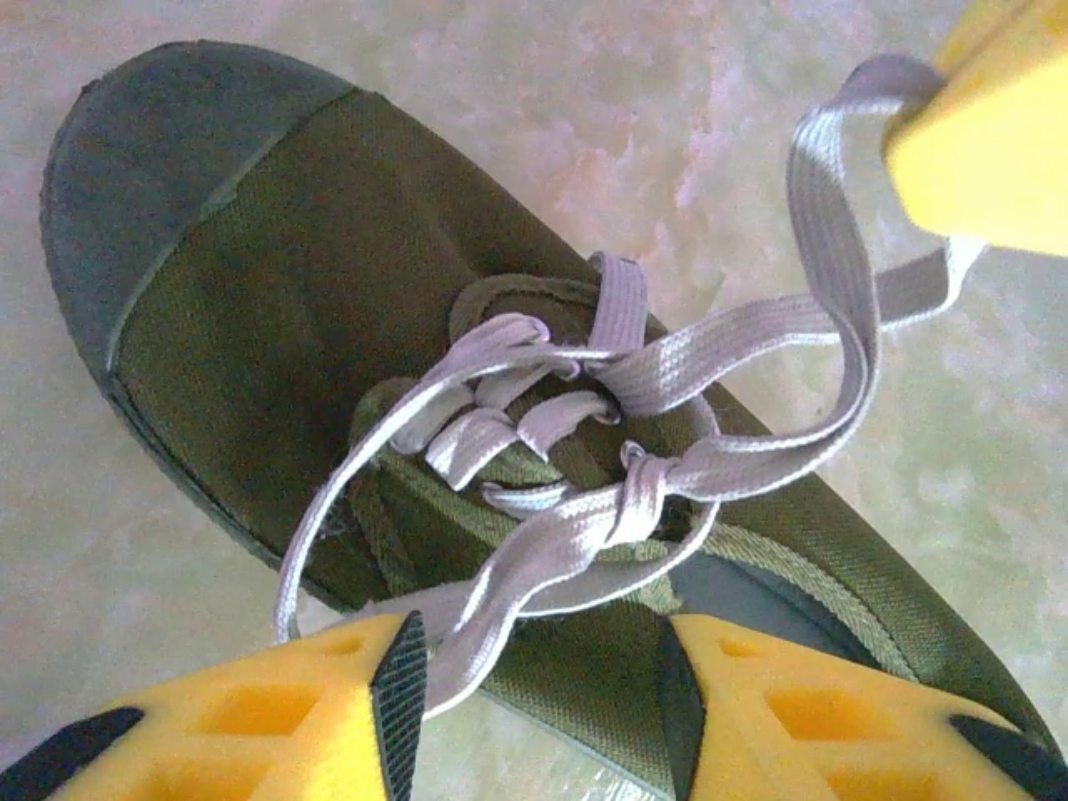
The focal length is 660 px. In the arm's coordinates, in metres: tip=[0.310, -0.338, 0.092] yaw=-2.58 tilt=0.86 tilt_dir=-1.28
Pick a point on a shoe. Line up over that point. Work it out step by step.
Shoe: pixel (272, 251)
Going straight down, the gripper lands at: (529, 604)
Offset right in the image: about -0.048 m
Offset up in the image: about 0.069 m
Image right, in the arm's axes = (cos(yaw), sin(yaw)) = (cos(-2.58), sin(-2.58)) = (-0.846, -0.533)
Image up, in the arm's axes = (-sin(yaw), cos(yaw)) = (0.533, -0.846)
Move = offset right * image right + offset up * image up = -0.048 * (-0.846, -0.533) + 0.069 * (0.533, -0.846) = (0.077, -0.033) m
New position = tip + move = (0.310, -0.338) + (0.077, -0.033) = (0.387, -0.371) m
Length of the move = sqrt(0.077^2 + (-0.033)^2) = 0.084 m
Lined up before moving (within 0.02 m)? 0.084 >= 0.02, so no
